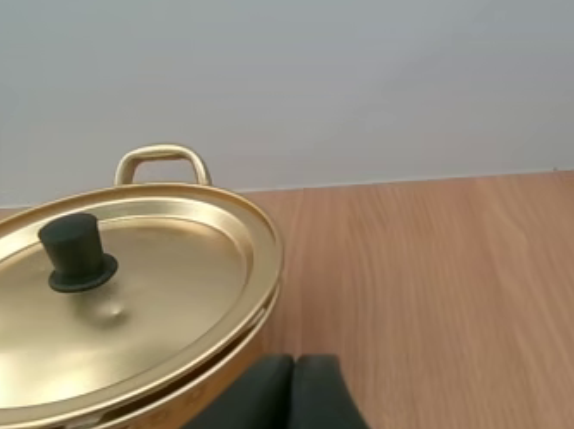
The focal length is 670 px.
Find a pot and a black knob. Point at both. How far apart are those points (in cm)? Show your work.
Pot: pixel (16, 338), depth ≈ 25.2 cm
Black knob: pixel (76, 250), depth ≈ 26.3 cm
Gap in the image plane ≈ 3.8 cm
Depth gap = 26.3 − 25.2 = 1.1 cm
Straight-line distance = √(gap in the image plane² + depth gap²) = √(3.8² + 1.1²) = 4.0 cm
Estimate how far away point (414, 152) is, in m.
0.493
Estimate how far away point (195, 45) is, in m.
0.449
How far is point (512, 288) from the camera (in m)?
0.378
